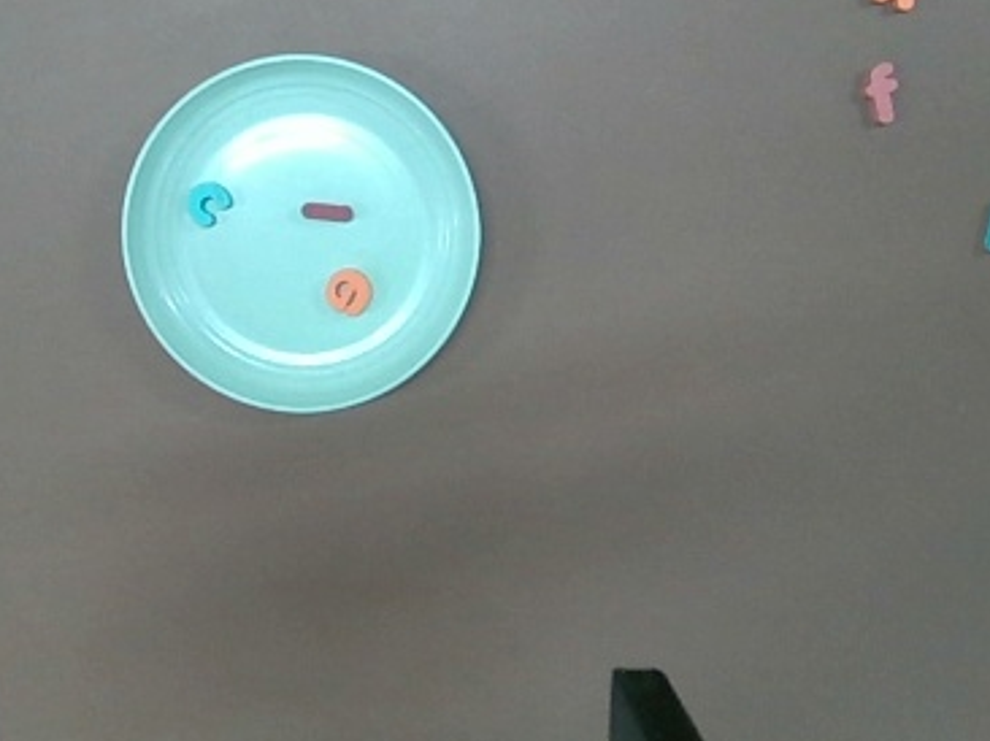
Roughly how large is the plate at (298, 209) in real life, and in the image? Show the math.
Physical size: about 19.7 cm
Opposite edges: (301, 55), (301, 412)
Size in pixels = 412 - 55 = 357 px
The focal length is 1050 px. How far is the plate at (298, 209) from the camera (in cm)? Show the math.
Distance = focal length * physical size / size in pixels = 1050 * 19.7 / 357 = 57.9 cm
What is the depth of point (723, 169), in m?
0.592
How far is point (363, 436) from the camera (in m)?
0.614
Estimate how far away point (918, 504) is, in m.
0.615
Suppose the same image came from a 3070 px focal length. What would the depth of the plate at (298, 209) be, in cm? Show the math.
Distance = focal length * physical size / size in pixels = 3070 * 19.7 / 357 = 169.4 cm
